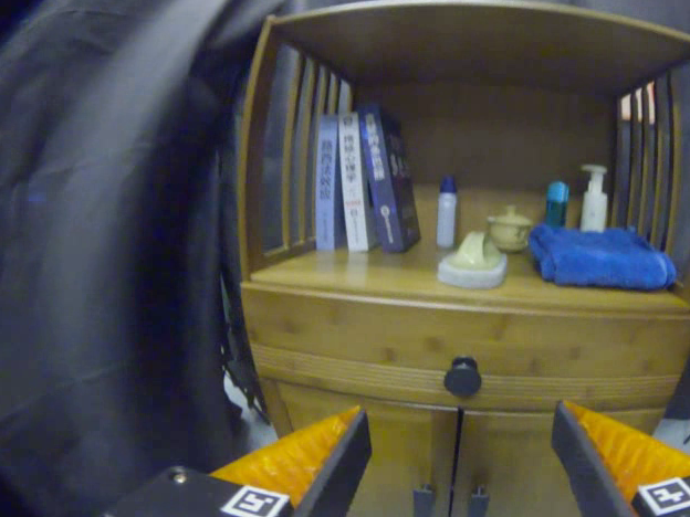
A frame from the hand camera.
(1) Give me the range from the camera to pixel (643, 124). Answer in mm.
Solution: 390
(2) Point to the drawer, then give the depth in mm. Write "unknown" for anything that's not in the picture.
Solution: (470, 346), 333 millimeters
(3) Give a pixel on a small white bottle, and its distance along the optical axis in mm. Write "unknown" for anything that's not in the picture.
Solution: (447, 213), 589 millimeters
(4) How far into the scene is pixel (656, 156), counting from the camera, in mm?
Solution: 356
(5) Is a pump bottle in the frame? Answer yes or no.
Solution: yes
